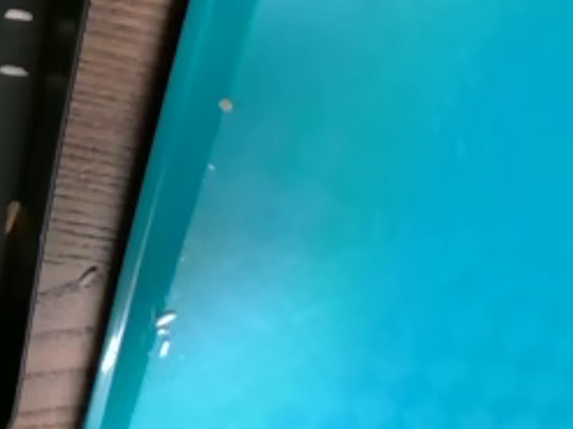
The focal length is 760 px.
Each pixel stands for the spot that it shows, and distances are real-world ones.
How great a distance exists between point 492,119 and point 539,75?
0.052 feet

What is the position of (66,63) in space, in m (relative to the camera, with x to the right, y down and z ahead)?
(-0.052, -0.036, 0.174)

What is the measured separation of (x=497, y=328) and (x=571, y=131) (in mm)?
64

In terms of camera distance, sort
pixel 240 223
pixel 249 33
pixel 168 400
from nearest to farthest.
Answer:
pixel 249 33 < pixel 240 223 < pixel 168 400

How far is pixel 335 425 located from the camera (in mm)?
242

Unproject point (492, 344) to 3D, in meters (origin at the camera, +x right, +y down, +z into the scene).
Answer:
(0.063, 0.040, 0.240)

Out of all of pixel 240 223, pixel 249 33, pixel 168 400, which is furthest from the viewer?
pixel 168 400

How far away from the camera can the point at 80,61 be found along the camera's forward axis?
0.180 metres

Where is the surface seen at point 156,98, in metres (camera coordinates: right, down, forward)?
(-0.033, -0.029, 0.188)

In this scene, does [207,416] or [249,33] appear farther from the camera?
[207,416]

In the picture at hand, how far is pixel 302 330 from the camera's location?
0.734 feet

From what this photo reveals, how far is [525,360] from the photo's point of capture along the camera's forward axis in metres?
0.246

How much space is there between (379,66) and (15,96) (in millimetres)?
91

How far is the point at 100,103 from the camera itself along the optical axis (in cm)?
18.5

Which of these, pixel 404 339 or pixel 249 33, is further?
pixel 404 339

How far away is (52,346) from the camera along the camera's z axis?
8.36 inches

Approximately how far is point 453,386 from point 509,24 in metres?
0.113

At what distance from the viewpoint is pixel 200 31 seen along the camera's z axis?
17.0 cm

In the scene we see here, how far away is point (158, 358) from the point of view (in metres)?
0.217

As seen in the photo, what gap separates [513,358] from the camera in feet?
0.802

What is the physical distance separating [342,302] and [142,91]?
0.278 feet

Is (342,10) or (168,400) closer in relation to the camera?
(342,10)

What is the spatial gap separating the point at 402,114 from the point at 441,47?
0.063ft
